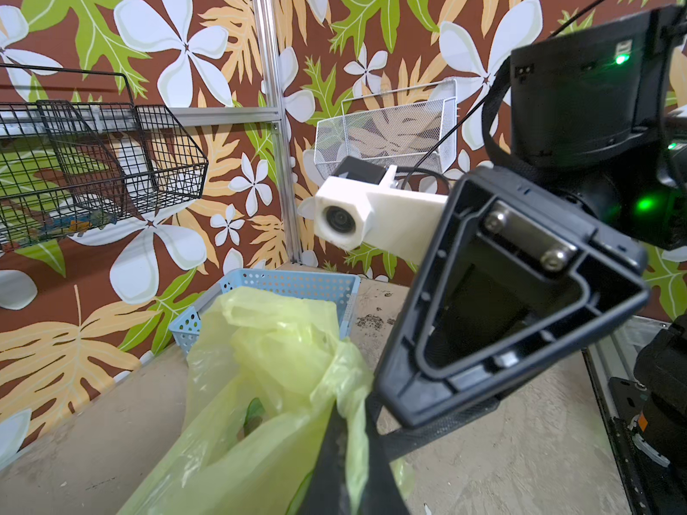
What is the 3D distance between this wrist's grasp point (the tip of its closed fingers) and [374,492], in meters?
0.036

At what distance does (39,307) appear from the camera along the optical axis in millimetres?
426

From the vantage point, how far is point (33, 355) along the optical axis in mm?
427

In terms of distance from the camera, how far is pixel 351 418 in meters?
0.083

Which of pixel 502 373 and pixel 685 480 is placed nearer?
pixel 502 373

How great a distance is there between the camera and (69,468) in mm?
380

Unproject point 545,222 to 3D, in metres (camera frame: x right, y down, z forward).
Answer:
(0.067, -0.011, 0.095)

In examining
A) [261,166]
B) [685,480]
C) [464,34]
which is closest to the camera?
[685,480]

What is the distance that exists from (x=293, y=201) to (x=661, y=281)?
0.834m

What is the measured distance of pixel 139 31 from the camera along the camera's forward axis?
0.478m

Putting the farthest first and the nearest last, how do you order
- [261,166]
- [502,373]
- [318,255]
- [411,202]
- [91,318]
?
[318,255], [261,166], [91,318], [411,202], [502,373]

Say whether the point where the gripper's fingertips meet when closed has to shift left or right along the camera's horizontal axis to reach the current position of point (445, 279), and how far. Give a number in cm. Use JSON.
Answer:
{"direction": "right", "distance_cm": 2.9}

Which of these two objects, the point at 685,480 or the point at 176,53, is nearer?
the point at 685,480

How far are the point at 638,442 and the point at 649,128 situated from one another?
0.405m

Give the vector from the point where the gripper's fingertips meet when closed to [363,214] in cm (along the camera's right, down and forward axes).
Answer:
(0.9, -7.1, 5.8)

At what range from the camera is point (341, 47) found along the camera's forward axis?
63.8 cm

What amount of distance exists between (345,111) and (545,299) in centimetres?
68.8

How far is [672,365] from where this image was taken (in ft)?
0.966

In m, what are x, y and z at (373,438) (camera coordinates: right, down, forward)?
(0.008, 0.044, 0.076)

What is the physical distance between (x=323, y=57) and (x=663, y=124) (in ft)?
2.238

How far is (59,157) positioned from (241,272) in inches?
13.39

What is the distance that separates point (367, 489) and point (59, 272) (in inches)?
22.41

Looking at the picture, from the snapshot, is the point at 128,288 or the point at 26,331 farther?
the point at 128,288

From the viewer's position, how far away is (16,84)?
0.369 m

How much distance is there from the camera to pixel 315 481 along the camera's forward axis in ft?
0.209

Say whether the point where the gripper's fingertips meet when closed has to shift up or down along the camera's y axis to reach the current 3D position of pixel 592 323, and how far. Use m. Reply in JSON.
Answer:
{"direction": "up", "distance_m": 0.033}

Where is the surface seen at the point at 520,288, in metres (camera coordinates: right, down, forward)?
(0.062, 0.010, 0.099)
